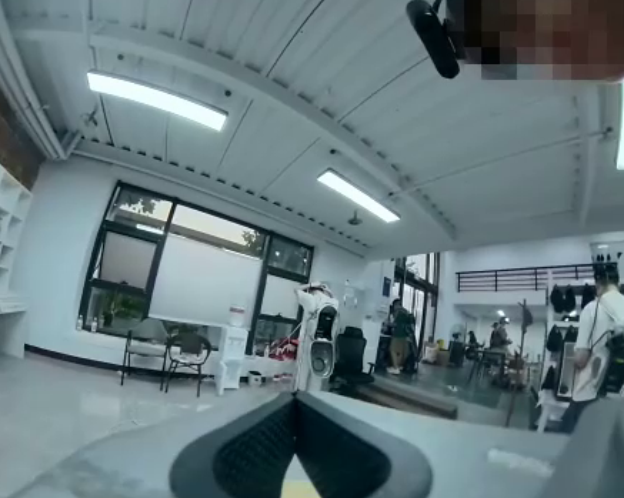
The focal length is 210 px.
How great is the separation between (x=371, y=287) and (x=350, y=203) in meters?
2.354

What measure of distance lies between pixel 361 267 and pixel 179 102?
4223 millimetres

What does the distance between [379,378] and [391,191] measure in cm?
295.4

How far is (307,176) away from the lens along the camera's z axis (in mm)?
2660

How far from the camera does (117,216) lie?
233.9 centimetres

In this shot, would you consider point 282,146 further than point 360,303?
No

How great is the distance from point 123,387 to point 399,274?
6.004 meters

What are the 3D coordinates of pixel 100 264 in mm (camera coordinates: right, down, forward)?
(-2814, 112, 2110)

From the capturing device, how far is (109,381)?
4.738 feet

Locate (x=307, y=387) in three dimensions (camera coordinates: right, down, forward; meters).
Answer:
(-0.022, 1.656, 2.262)

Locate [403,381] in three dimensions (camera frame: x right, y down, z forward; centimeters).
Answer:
(163.1, 221.9, 317.3)

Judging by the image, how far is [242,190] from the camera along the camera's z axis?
3.150 meters

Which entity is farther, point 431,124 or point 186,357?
point 186,357

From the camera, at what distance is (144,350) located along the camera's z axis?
5.944 ft

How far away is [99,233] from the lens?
2.117 meters

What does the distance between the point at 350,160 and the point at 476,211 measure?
6.182ft

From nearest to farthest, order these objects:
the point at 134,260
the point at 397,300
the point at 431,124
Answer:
1. the point at 431,124
2. the point at 134,260
3. the point at 397,300

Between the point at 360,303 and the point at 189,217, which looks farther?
the point at 360,303

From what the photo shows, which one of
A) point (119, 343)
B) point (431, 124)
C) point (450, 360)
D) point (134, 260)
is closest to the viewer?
point (431, 124)

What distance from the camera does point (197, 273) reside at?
2.903 m

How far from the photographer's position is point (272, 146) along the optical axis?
7.292ft

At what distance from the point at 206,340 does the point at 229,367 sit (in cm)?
45.7

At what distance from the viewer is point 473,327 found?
21.116ft
